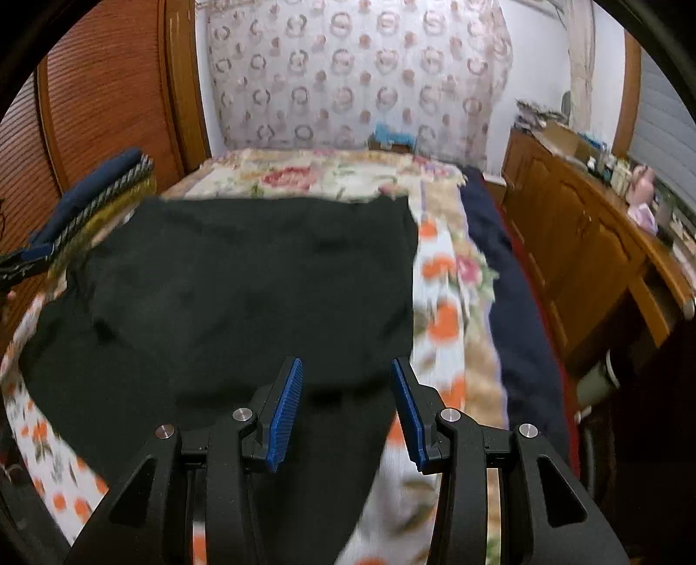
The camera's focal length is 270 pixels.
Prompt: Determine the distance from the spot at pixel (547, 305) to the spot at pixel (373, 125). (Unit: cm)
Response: Between the spot at pixel (547, 305) and the spot at pixel (373, 125), the distance is 176.4 cm.

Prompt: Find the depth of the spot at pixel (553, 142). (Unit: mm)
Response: Seen from the camera, the spot at pixel (553, 142) lies at a depth of 1090 mm.

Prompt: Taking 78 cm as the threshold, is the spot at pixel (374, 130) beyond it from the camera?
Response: yes

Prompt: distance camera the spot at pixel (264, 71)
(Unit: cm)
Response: The depth of the spot at pixel (264, 71) is 152.8 cm.

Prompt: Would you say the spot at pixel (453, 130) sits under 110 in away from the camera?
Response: yes

